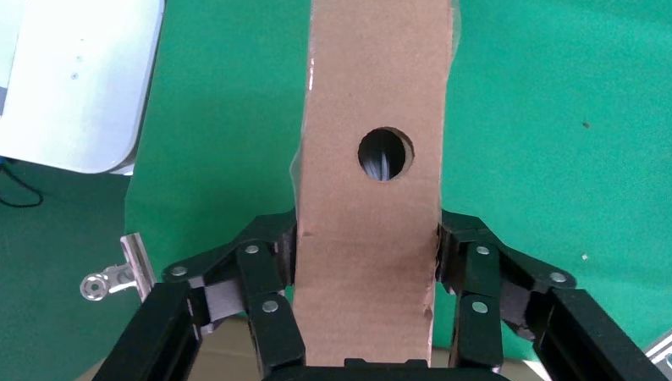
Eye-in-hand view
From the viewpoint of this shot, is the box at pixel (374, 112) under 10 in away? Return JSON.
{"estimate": true}
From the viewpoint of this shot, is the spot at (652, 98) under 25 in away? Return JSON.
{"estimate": true}
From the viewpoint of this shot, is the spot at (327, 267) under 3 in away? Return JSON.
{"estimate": false}
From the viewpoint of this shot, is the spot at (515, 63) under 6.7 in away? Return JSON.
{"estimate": false}
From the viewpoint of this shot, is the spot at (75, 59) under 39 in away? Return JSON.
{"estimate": true}
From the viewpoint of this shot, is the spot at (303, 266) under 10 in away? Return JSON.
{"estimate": true}
